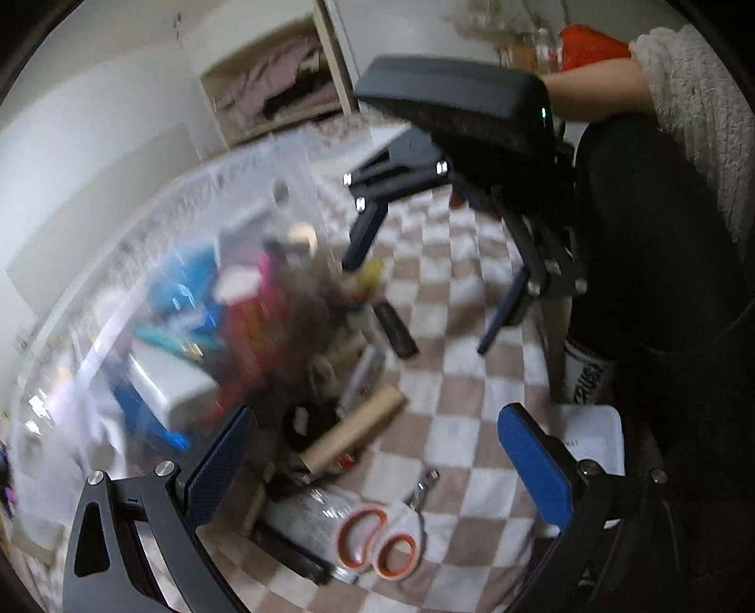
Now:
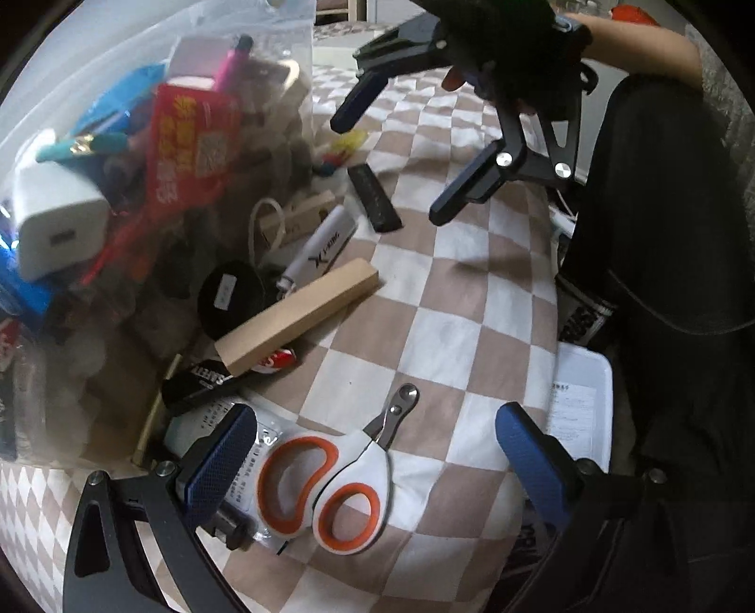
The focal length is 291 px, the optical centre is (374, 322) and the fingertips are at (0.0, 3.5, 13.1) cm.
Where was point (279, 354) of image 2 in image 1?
[343, 457]
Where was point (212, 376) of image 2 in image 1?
[301, 477]
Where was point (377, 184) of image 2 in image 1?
[396, 318]
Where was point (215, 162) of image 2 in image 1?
[278, 338]
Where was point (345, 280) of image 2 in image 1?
[381, 402]
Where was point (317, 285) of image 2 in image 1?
[362, 409]
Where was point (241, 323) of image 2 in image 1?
[315, 439]
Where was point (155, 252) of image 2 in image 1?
[250, 403]
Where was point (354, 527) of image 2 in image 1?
[401, 562]
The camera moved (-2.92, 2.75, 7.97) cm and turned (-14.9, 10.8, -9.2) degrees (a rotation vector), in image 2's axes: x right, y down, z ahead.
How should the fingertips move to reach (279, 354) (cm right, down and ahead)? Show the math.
In image 1: (343, 457)
Lens distortion: too large to triangulate
Depth by eye ~ 15.0 cm
Right of the camera ~ -5.1 cm
Down from the camera ~ 1.7 cm
From the fingertips = (right, down, depth) - fingertips = (-5.1, 1.7, 15.0) - (0.0, 3.5, 13.1) = (-5.1, -1.8, 1.9) cm
Between the fingers? no
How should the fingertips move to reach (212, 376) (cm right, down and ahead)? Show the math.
In image 1: (301, 477)
Lens distortion: too large to triangulate
Depth by eye ~ 14.4 cm
Right of the camera ~ -9.1 cm
Down from the camera ~ 3.0 cm
From the fingertips = (right, down, depth) - fingertips = (-9.1, 3.0, 14.4) - (0.0, 3.5, 13.1) = (-9.1, -0.5, 1.3) cm
Between the fingers? no
